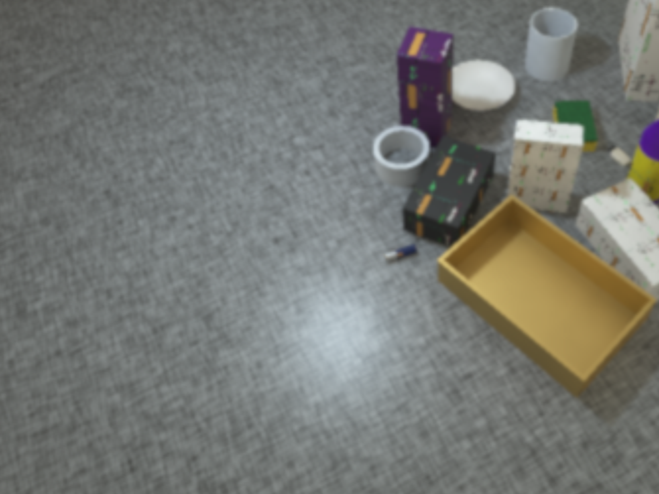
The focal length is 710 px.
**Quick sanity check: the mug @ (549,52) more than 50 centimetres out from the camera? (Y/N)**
Y

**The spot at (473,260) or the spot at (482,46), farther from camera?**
the spot at (482,46)

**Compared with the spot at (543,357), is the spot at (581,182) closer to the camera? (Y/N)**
N

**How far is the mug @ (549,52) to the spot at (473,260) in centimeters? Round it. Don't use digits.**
forty-three centimetres

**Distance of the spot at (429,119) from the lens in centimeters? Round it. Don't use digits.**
one hundred sixteen centimetres

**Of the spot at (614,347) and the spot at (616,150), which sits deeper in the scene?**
the spot at (616,150)

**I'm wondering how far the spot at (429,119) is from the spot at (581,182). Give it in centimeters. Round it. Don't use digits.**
twenty-eight centimetres

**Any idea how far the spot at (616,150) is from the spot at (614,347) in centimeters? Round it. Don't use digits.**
thirty-nine centimetres

